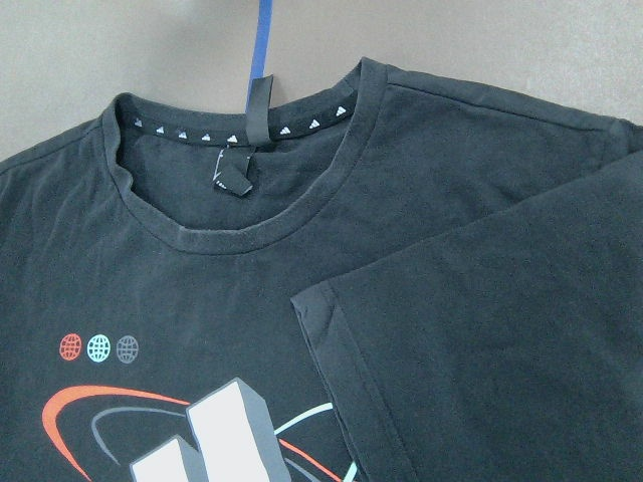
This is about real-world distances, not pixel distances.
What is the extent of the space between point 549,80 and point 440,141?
7.0cm

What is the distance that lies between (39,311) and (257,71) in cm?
22.8

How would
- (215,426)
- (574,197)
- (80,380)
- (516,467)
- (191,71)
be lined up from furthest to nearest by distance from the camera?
(191,71)
(80,380)
(215,426)
(574,197)
(516,467)

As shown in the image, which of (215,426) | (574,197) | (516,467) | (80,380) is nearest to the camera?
(516,467)

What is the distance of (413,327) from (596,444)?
99 mm

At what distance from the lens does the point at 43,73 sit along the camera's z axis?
1.265 feet

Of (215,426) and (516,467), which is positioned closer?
(516,467)

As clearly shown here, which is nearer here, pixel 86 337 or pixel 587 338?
pixel 587 338

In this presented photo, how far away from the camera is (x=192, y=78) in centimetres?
34.1

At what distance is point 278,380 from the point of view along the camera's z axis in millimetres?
269

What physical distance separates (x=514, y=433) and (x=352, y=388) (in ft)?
0.275

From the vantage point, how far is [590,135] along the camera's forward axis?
0.252m

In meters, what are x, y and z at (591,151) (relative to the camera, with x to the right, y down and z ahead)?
(0.145, -0.048, 0.250)

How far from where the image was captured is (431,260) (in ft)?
0.847

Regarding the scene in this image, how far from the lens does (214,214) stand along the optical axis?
1.006 ft

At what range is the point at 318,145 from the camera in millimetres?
297

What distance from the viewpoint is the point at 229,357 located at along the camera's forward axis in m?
0.280

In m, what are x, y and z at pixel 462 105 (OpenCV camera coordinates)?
(0.083, -0.079, 0.275)

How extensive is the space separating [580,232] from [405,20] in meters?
0.172

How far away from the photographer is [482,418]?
0.233 meters

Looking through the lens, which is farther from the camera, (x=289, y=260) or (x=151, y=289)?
(x=151, y=289)

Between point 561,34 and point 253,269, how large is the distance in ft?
0.758

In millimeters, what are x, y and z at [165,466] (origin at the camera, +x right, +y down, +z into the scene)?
(-94, 135, 276)
